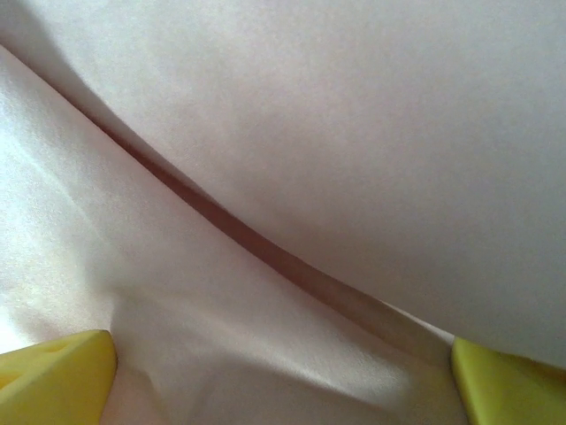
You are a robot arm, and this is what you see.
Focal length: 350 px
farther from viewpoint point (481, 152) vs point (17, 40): Point (17, 40).
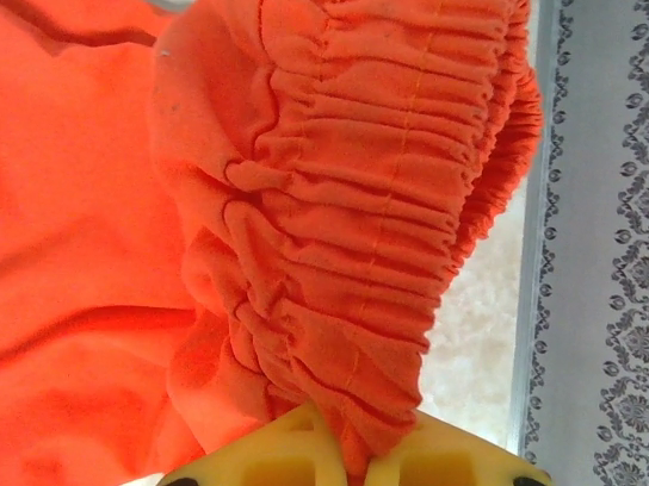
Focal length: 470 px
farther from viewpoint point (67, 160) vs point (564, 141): Point (564, 141).
